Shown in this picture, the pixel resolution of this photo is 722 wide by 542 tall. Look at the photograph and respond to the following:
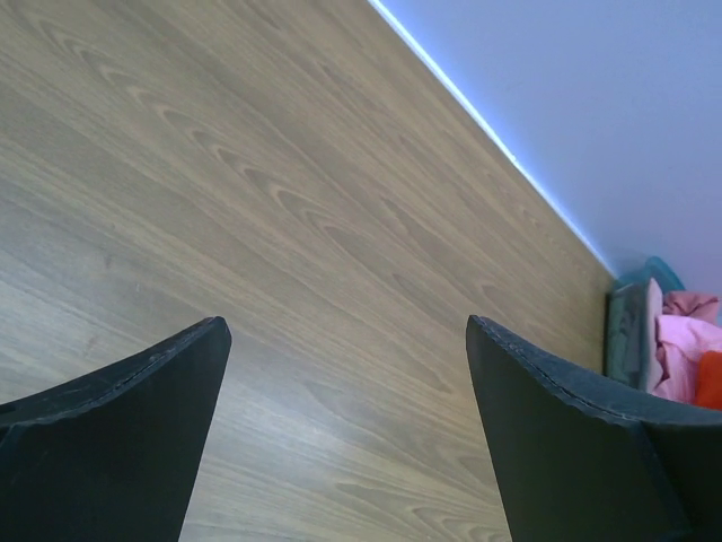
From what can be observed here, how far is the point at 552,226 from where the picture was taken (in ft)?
2.387

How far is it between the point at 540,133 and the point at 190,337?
0.657 metres

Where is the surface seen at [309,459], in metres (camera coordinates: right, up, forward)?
(-0.046, -0.155, 0.375)

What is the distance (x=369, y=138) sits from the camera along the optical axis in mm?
499

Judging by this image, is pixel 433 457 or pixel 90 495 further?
pixel 433 457

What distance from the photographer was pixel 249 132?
402 millimetres

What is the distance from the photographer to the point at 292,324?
1.281 ft

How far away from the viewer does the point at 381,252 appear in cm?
47.5

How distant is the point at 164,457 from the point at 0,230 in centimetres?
25.9

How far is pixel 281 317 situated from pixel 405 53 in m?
0.397

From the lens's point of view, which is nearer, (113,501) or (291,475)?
(113,501)

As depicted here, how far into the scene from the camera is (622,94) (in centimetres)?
56.2

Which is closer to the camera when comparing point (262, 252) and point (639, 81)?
point (262, 252)

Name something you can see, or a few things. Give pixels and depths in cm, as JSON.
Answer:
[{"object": "pale pink t-shirts", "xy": [685, 351], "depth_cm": 69.3}]

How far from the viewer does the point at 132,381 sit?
91 mm

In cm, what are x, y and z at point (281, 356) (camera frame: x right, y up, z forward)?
(-7.1, -6.7, 37.8)

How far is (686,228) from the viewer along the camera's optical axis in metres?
0.719

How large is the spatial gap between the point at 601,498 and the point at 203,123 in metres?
0.390
